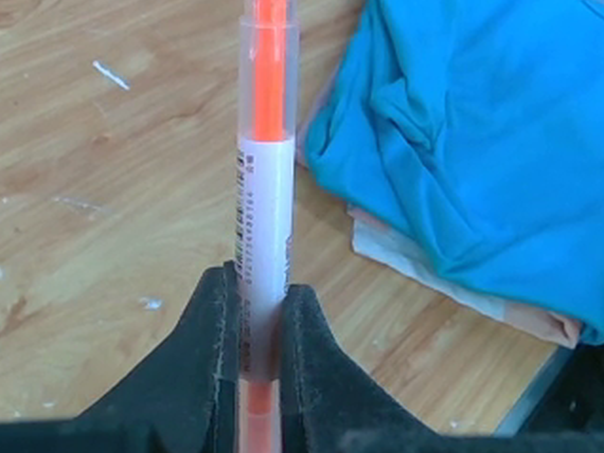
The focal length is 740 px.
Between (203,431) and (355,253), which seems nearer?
(203,431)

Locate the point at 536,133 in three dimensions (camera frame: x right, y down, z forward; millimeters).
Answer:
(157, -62, 500)

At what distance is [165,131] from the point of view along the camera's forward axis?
423 millimetres

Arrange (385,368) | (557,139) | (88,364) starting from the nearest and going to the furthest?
(88,364) < (385,368) < (557,139)

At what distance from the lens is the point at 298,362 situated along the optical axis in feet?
0.326

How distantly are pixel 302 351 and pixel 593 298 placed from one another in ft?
1.203

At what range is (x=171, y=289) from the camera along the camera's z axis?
0.377 metres

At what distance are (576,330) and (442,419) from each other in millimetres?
104

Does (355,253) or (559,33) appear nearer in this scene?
(355,253)

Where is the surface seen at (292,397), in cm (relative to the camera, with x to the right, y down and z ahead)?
(-0.1, 2.0, 8.9)

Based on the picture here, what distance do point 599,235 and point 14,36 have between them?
1.204ft

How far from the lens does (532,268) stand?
0.423 m

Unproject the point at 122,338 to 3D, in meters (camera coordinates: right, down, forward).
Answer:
(-0.087, 0.054, 0.354)

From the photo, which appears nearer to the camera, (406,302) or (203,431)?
(203,431)

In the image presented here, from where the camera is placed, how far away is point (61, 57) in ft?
1.376

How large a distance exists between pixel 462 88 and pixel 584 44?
0.132m

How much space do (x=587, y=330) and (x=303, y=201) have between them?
0.182 metres

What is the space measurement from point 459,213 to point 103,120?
0.204 m

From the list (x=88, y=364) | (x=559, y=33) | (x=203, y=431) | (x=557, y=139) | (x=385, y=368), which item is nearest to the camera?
(x=203, y=431)

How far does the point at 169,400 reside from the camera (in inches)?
3.38

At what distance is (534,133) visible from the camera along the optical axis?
0.499 metres

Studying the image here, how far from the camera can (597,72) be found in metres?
0.553

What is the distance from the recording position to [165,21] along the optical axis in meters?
0.464
